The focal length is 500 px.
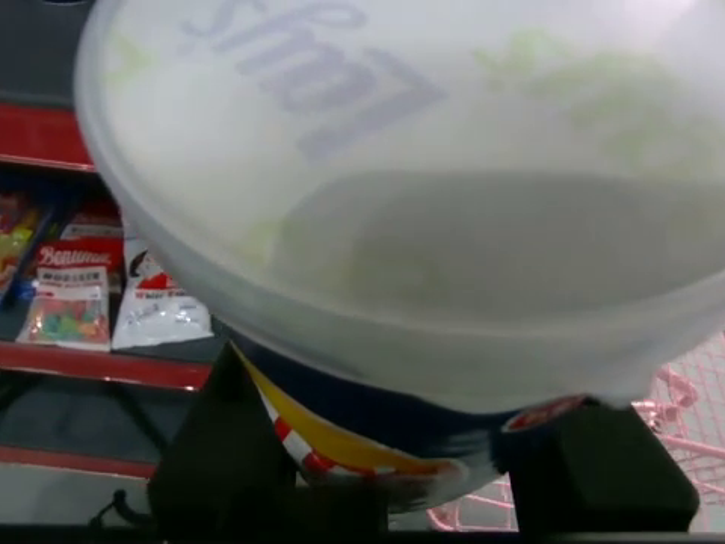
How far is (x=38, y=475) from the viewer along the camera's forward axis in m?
0.993

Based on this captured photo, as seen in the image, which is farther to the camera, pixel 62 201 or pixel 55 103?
pixel 62 201

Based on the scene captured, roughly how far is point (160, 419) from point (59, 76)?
2.654 feet

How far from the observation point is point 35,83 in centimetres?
34.8

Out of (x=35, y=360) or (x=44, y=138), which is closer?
(x=44, y=138)

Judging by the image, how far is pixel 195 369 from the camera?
67.7 centimetres

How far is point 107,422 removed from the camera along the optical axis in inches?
38.97

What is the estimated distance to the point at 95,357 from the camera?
0.671m

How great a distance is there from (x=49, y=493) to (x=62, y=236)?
1.924 ft

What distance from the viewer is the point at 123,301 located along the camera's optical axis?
2.256 ft

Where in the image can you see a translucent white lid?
(444,197)

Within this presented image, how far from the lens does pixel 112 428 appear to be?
98.6 cm

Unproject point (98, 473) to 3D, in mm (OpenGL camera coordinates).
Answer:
(-546, -417, -998)

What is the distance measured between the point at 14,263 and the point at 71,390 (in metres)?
0.422

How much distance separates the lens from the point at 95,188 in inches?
31.89

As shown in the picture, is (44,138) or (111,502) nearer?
(44,138)

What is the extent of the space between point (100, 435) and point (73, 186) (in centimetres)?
50.8

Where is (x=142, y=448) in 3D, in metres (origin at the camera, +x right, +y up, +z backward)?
(-0.443, -0.354, -0.974)
